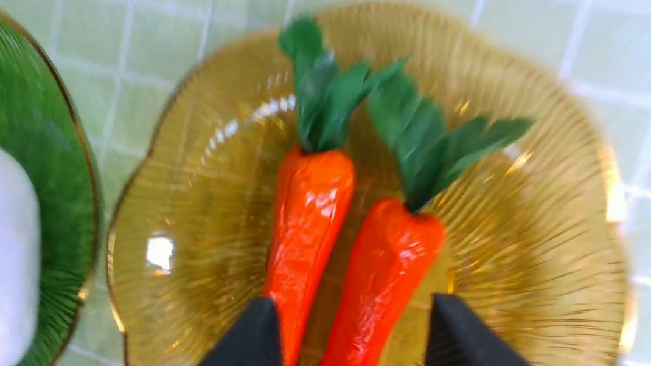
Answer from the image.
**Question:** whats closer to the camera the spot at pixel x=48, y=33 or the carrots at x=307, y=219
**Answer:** The nearer one is the carrots at x=307, y=219.

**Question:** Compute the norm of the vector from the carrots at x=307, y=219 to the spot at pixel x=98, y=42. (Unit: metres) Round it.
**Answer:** Around 0.17 metres.

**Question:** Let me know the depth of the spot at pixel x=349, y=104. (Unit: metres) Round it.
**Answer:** 0.25 metres or so.

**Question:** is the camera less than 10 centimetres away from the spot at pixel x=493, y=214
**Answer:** no

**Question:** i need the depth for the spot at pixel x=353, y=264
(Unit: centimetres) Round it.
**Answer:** 26 centimetres or so.

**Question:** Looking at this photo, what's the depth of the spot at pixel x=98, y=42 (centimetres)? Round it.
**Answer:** I'd say 32 centimetres.

